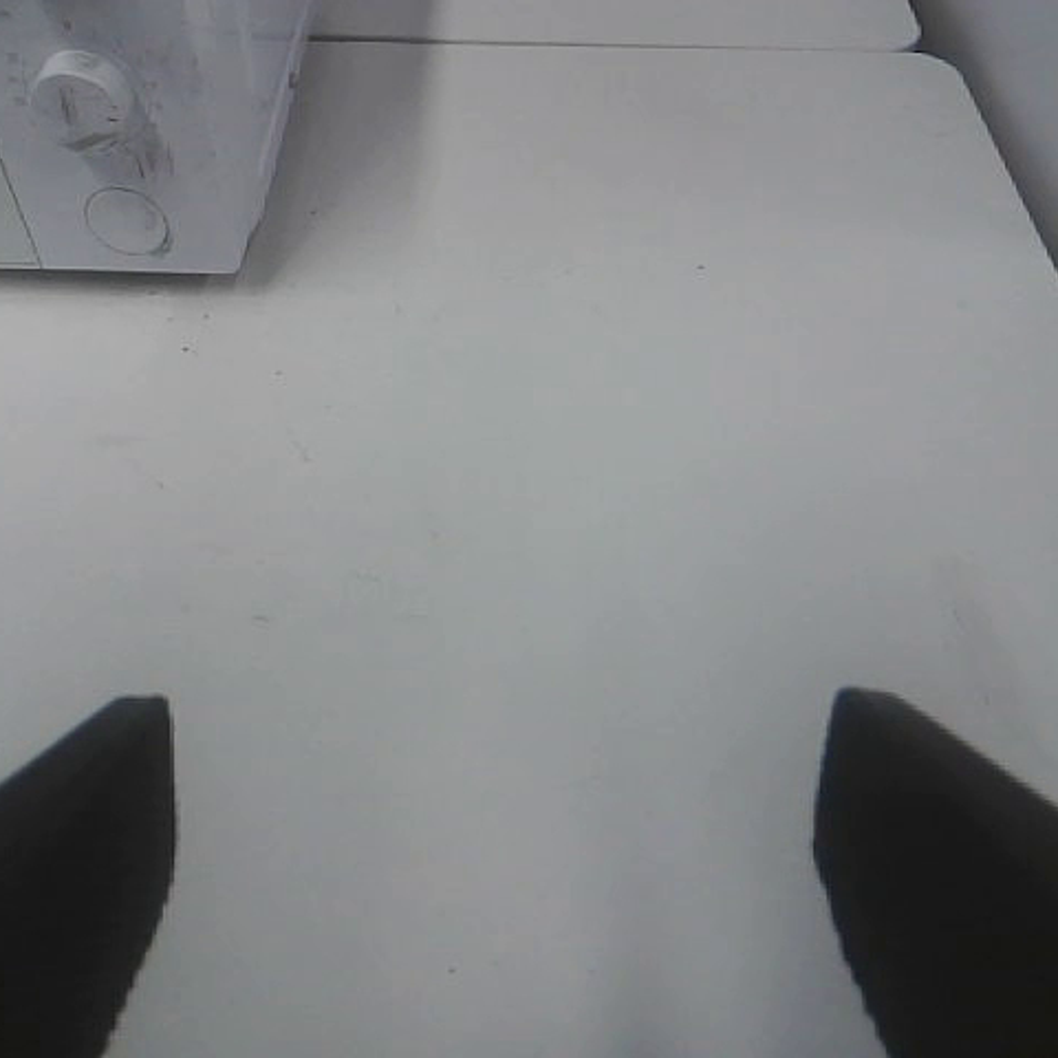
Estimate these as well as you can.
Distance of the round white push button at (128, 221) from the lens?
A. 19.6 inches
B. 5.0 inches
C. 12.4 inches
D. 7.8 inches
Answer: A
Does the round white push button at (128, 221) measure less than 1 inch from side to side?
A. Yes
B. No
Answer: B
